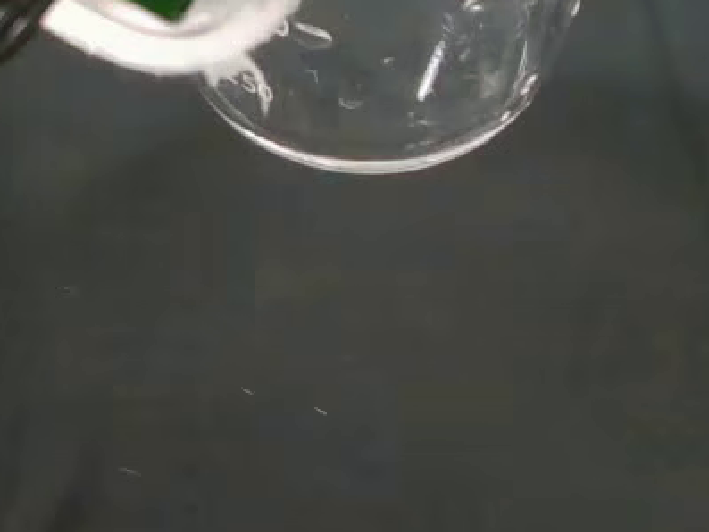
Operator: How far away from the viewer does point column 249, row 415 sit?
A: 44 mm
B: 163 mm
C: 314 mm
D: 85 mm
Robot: C
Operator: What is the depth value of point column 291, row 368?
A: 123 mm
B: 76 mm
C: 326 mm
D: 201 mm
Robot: C
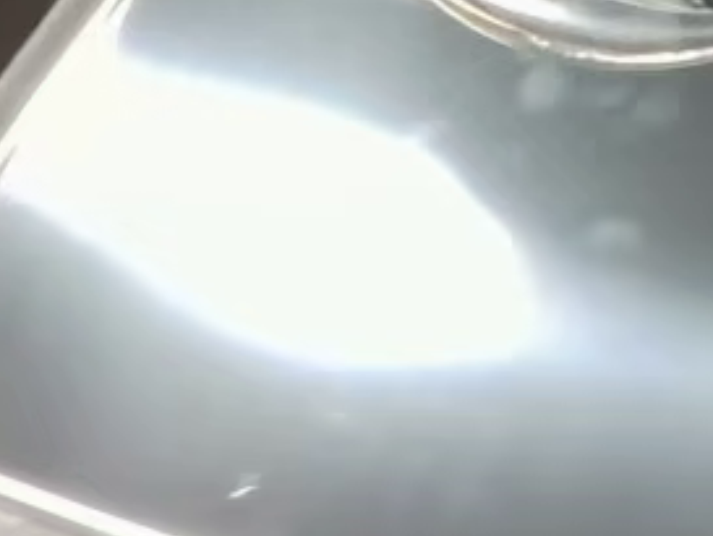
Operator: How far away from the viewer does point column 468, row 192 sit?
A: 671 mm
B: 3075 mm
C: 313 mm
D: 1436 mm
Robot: C
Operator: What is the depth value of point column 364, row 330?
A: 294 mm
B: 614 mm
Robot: A
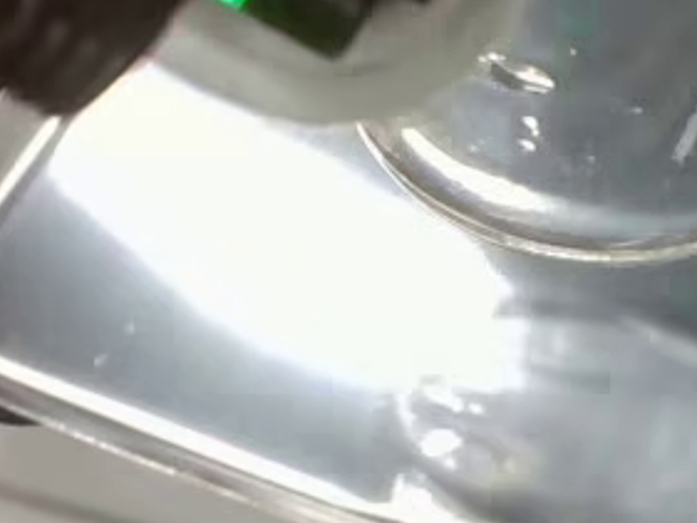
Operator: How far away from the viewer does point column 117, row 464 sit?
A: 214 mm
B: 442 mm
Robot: A
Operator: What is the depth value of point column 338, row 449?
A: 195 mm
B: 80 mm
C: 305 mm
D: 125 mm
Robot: A
